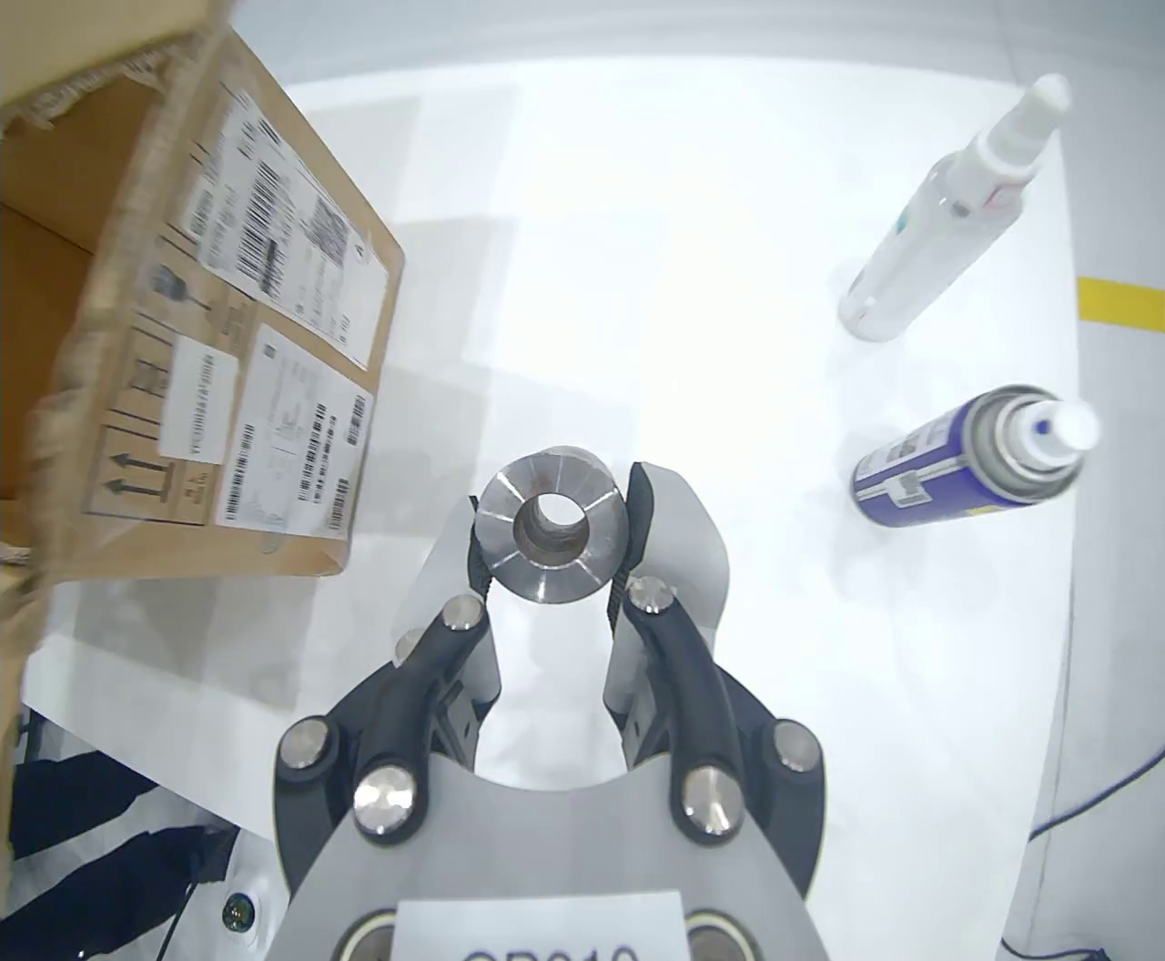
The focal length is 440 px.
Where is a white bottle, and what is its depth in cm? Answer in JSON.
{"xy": [968, 198], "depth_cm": 15.4}
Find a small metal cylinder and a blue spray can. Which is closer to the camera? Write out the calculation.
Small metal cylinder: pixel (548, 561), depth ≈ 10.4 cm
Blue spray can: pixel (1017, 445), depth ≈ 13.8 cm
Compare the depths: 10.4 < 13.8
Closer: small metal cylinder
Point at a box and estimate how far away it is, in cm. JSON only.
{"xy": [200, 281], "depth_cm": 17.4}
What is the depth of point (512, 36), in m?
0.330
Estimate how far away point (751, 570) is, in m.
0.240
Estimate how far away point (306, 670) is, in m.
0.278
